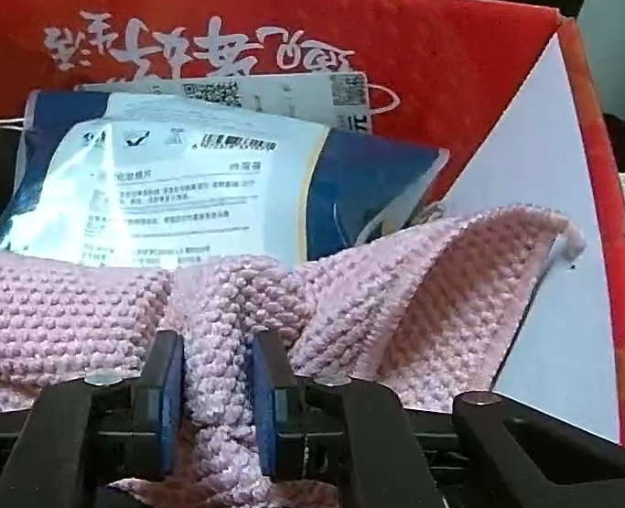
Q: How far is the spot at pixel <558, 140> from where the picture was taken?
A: approximately 191 millimeters
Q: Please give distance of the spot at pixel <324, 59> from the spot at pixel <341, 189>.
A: approximately 74 millimeters
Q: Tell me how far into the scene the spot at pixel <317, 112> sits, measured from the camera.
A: approximately 266 millimeters
